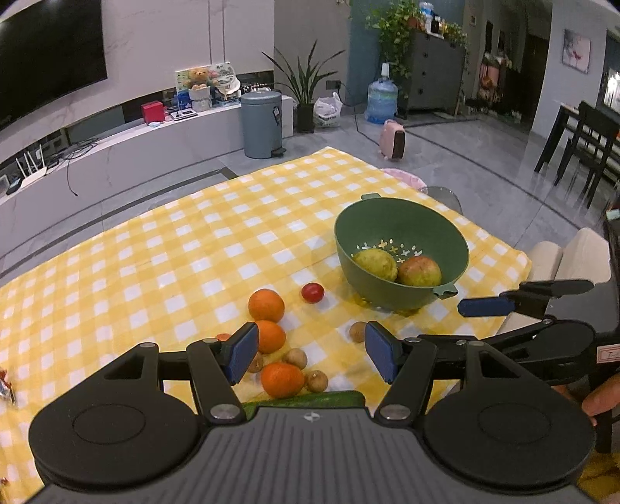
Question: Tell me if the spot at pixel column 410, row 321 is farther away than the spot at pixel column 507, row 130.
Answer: no

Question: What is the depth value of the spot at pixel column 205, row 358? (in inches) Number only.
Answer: 3.4

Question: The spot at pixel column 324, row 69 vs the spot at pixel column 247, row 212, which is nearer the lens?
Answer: spot at pixel column 247, row 212

